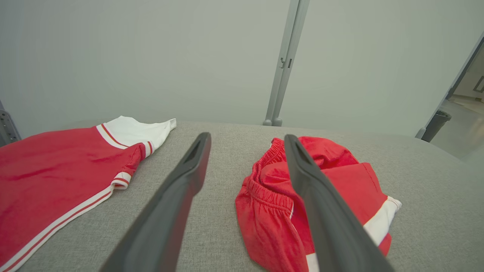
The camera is 8 in above the table.
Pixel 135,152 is 1 in above the table.
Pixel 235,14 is 9 in above the table.
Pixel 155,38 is 5 in above the table.
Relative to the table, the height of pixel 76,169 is 0 in.
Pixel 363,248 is 6 in above the table.
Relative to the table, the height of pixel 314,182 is 6 in.
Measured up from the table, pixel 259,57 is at 4 in.
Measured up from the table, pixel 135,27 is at 6 in.
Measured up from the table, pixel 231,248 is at 0 in.
